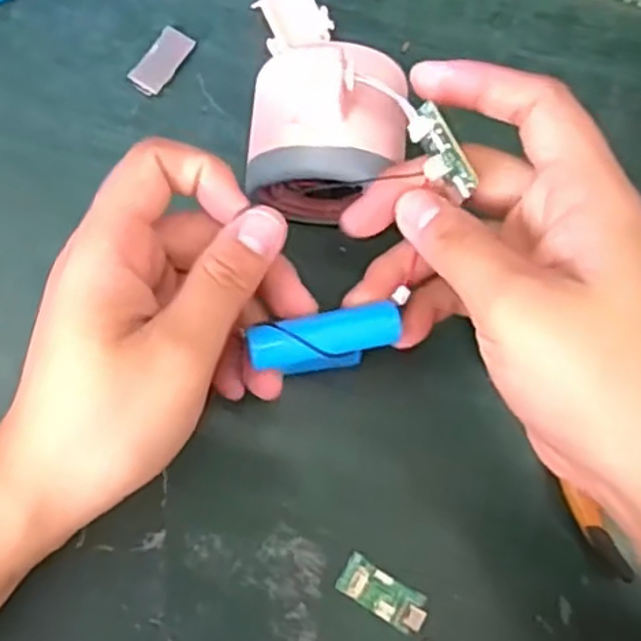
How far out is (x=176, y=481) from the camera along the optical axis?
11.56 inches

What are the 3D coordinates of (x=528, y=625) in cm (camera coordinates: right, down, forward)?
(7.2, 11.0, 30.5)

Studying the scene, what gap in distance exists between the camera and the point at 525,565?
30.7 centimetres

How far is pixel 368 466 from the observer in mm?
304

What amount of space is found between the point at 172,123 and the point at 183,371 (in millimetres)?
147

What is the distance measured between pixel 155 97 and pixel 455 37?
0.442 ft

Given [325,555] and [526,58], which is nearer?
[325,555]

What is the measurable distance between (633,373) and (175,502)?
0.545ft

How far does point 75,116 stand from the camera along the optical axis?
311 millimetres

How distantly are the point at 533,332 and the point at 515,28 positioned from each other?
0.619ft

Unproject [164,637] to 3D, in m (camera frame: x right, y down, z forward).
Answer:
(-0.059, 0.115, 0.284)

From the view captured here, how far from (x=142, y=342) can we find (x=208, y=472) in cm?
9.9

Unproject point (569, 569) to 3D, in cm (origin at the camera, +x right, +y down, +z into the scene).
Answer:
(8.9, 9.1, 31.1)

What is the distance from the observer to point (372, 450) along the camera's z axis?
305 millimetres

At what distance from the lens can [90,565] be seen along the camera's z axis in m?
0.28

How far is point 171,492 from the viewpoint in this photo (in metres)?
0.29

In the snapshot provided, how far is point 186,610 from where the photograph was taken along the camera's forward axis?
28.7 cm

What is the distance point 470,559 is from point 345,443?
6.1cm

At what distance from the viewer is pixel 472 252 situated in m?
0.23
